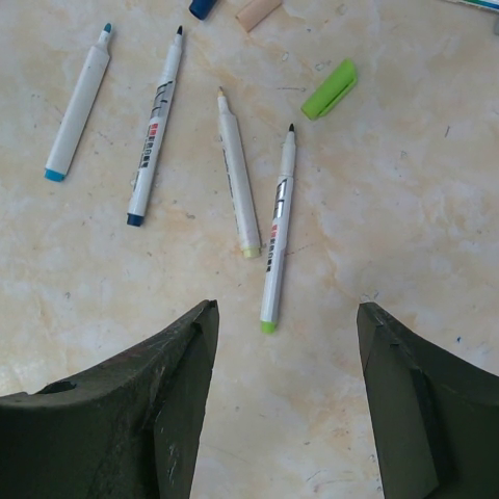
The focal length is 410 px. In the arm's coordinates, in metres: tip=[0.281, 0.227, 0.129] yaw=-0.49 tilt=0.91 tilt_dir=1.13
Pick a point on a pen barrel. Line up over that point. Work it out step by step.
Pen barrel: pixel (78, 109)
Spot straight below the gripper: (300, 290)
Gap right in the image ≈ -0.149 m
Gap up in the image ≈ 0.118 m
Image right, in the arm's axes = (cos(yaw), sin(yaw)) = (cos(-0.49), sin(-0.49)) = (0.882, -0.471)
Image up, in the arm's axes = (-sin(yaw), cos(yaw)) = (0.471, 0.882)
Move = gap right · image right + gap up · image up = -0.149 · (0.882, -0.471) + 0.118 · (0.471, 0.882) = (-0.076, 0.174) m
New position = tip + move = (0.281, 0.227) + (-0.076, 0.174) = (0.205, 0.401) m
Length of the move = √((-0.076)² + 0.174²) = 0.190 m
Lined up before the move (within 0.02 m)? 0.190 ≥ 0.02, so no
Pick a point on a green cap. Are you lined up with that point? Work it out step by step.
Green cap: pixel (342, 80)
Spot straight below the gripper: (300, 290)
Gap right in the image ≈ 0.026 m
Gap up in the image ≈ 0.133 m
Image right, in the arm's axes = (cos(yaw), sin(yaw)) = (cos(-0.49), sin(-0.49)) = (0.882, -0.471)
Image up, in the arm's axes = (-sin(yaw), cos(yaw)) = (0.471, 0.882)
Move = gap right · image right + gap up · image up = 0.026 · (0.882, -0.471) + 0.133 · (0.471, 0.882) = (0.086, 0.105) m
New position = tip + move = (0.281, 0.227) + (0.086, 0.105) = (0.367, 0.332) m
Length of the move = √(0.086² + 0.105²) = 0.136 m
Lined up (within 0.02 m)? 0.136 ≥ 0.02, so no
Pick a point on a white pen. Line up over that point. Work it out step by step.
White pen: pixel (168, 78)
Spot straight below the gripper: (300, 290)
Gap right in the image ≈ -0.087 m
Gap up in the image ≈ 0.137 m
Image right, in the arm's axes = (cos(yaw), sin(yaw)) = (cos(-0.49), sin(-0.49)) = (0.882, -0.471)
Image up, in the arm's axes = (-sin(yaw), cos(yaw)) = (0.471, 0.882)
Move = gap right · image right + gap up · image up = -0.087 · (0.882, -0.471) + 0.137 · (0.471, 0.882) = (-0.012, 0.162) m
New position = tip + move = (0.281, 0.227) + (-0.012, 0.162) = (0.269, 0.389) m
Length of the move = √((-0.012)² + 0.162²) = 0.162 m
Lined up before the move (within 0.02 m)? 0.162 ≥ 0.02, so no
